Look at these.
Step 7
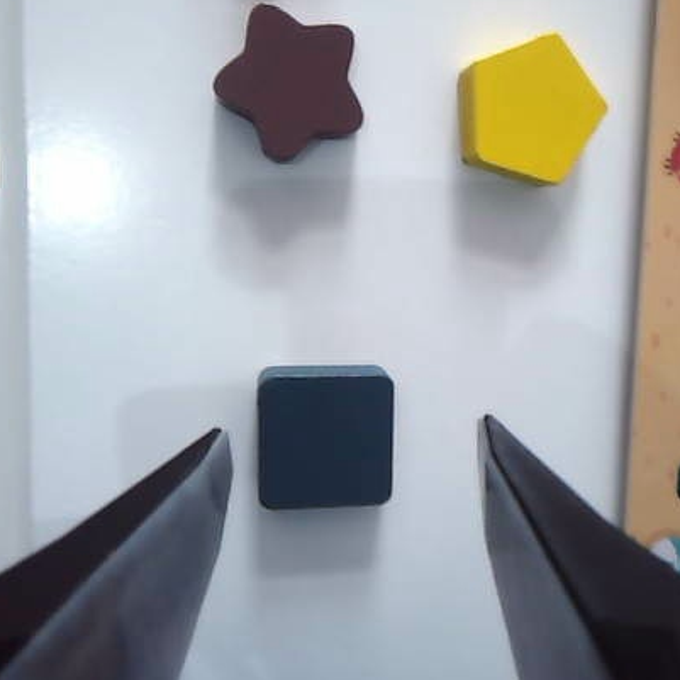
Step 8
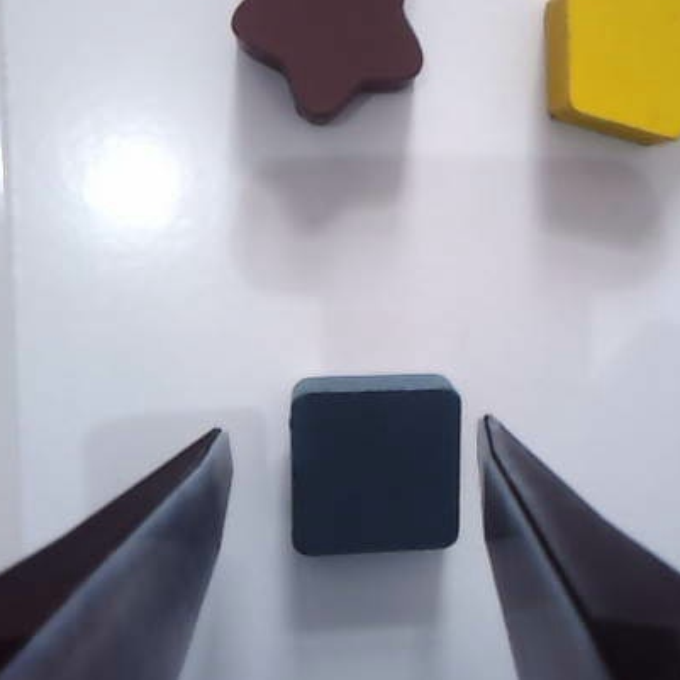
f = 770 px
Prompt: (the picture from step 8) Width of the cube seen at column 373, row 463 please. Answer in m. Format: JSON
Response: {"answer_m": 0.033}

